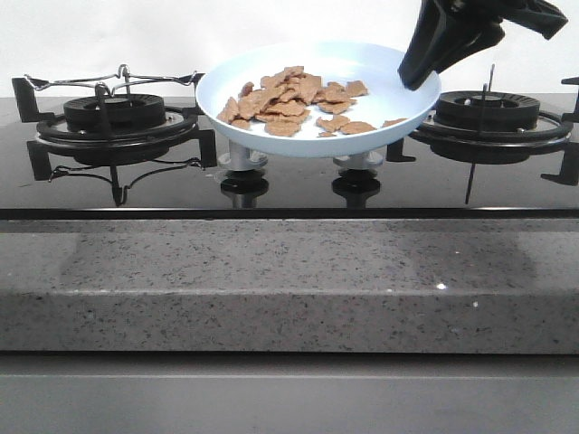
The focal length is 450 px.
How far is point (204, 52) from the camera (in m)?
0.765
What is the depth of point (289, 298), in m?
0.234
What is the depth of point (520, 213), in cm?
30.9
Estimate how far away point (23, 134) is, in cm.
82.3
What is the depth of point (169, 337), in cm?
24.6
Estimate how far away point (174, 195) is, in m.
0.856
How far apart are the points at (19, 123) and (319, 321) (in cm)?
80.5
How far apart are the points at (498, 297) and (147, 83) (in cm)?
71.9
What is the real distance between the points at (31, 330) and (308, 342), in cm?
15.3
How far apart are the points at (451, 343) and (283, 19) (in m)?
0.643
